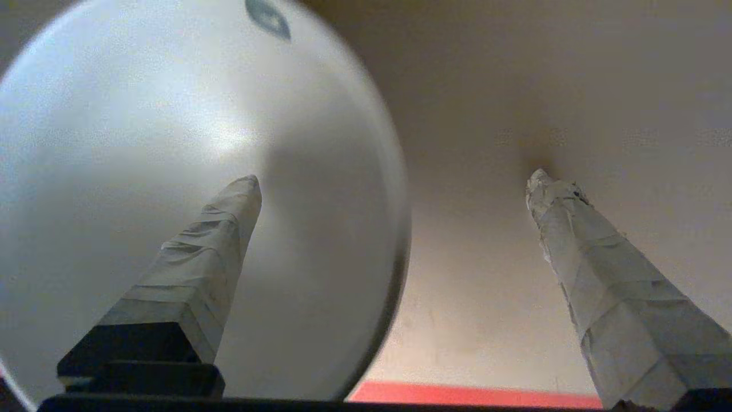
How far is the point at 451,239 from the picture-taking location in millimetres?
148

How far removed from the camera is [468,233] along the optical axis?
146 millimetres

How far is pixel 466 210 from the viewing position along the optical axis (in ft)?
0.480
